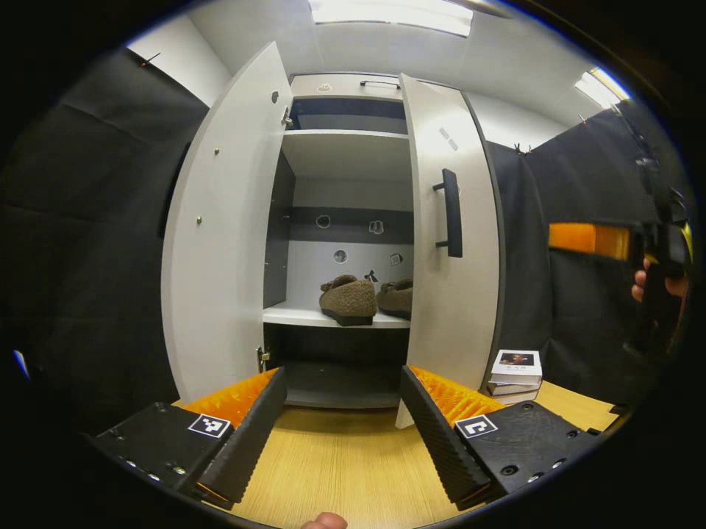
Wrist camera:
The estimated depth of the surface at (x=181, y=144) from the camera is 66.3 cm.
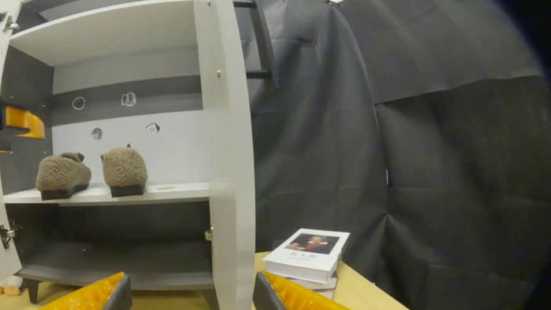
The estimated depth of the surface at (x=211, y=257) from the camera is 48.8 cm.
